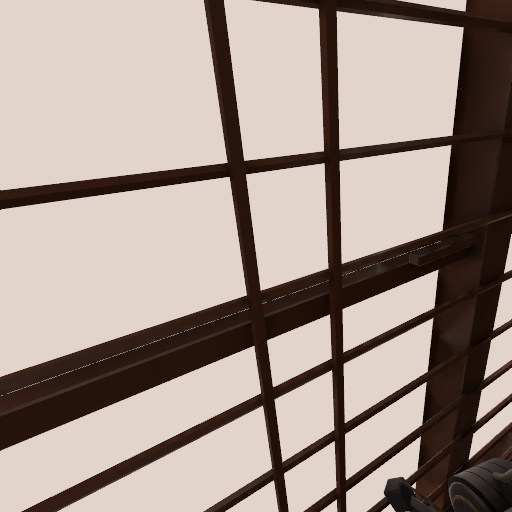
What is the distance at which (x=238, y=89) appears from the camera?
20.4 centimetres

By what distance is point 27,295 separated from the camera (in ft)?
0.582

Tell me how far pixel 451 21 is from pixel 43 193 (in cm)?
29.6

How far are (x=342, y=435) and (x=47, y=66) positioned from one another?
365 millimetres

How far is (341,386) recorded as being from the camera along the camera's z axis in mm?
244

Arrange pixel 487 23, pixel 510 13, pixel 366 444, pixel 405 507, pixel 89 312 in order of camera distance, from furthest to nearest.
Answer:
pixel 366 444, pixel 405 507, pixel 510 13, pixel 487 23, pixel 89 312

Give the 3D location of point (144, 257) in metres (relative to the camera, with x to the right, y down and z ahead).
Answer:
(-0.084, 0.001, 0.204)

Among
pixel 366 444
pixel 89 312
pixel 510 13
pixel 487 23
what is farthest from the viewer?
pixel 366 444

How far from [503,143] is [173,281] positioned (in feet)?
1.183

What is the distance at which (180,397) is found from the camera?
0.247 meters

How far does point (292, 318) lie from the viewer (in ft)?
0.771

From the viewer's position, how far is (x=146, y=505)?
10.21 inches

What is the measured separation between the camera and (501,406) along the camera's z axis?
460 millimetres

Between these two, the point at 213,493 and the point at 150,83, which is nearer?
the point at 150,83

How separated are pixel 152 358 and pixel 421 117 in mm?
351

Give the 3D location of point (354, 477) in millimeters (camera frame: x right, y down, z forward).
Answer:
(112, 252, 309)

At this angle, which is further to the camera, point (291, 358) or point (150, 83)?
point (291, 358)

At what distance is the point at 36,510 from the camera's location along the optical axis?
157mm

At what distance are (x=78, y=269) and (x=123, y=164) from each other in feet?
0.257

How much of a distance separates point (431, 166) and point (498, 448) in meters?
0.719

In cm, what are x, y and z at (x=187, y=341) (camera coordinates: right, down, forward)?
(-5.1, 6.3, 20.0)

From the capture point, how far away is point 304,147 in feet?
0.789

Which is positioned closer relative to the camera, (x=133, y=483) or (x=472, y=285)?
(x=133, y=483)
